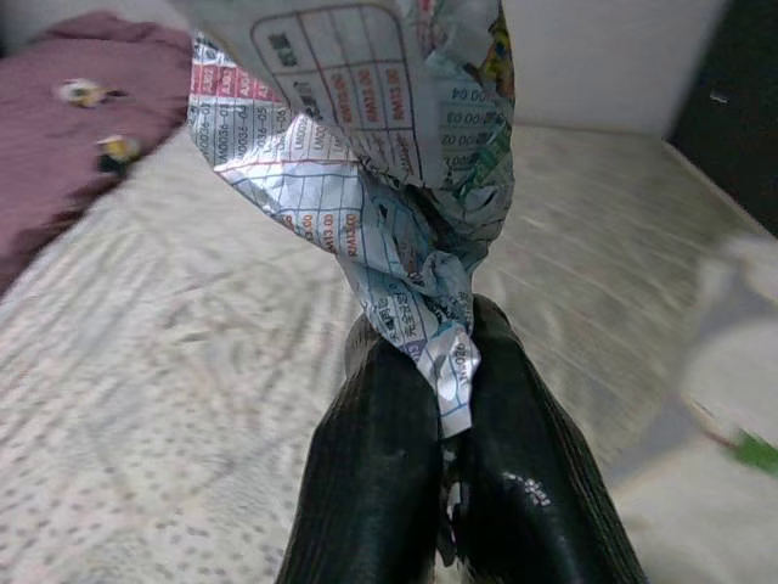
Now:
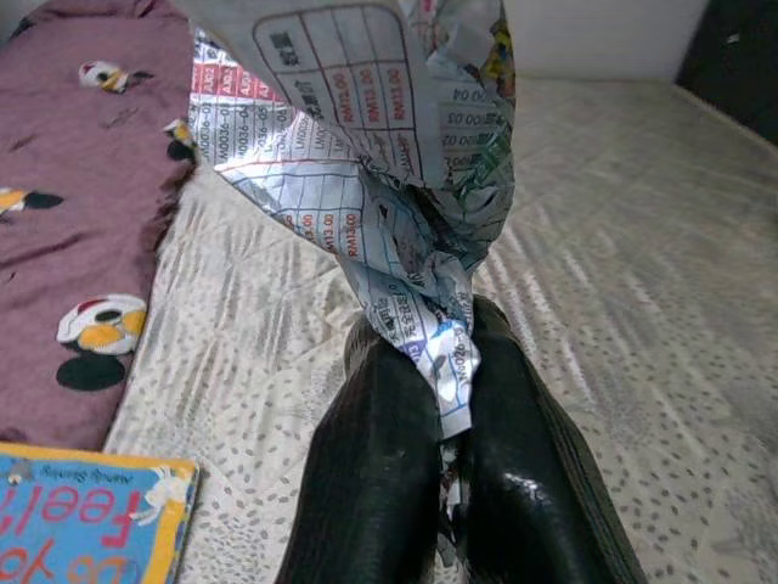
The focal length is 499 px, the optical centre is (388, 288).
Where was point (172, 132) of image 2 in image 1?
[103, 145]
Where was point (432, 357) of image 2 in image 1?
moved
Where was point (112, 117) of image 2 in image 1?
[64, 128]
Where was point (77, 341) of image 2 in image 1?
out of view
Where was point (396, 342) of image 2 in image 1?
moved
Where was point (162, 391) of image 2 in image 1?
out of view
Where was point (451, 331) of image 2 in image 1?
moved
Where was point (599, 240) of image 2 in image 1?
[492, 292]
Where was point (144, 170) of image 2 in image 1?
[63, 179]
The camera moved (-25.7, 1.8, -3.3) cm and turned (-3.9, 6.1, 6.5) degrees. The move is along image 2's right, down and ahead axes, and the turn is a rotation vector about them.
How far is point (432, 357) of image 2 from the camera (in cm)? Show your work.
In image 1: it moved, so can't triangulate
Depth by eye ≈ 6.6 cm
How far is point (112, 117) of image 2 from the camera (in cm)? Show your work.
In image 1: (64, 128)
Lens distortion: small
With the camera's turn undone = (64, 128) rotated by (3.9, -6.1, -6.5) degrees = (-47, 120)
Disparity in x = -47 - 112 = -159 px
Pixels from centre = -47 - 388 = -435 px
Depth = (focal length × move right - pixels from centre × move ahead) / disparity = (499 × (-25.7) - (-435) × (-3.3)) / (-159) = (-12824.3 - 1435.5) / (-159) = -14259.8 / (-159) = 89.7 cm
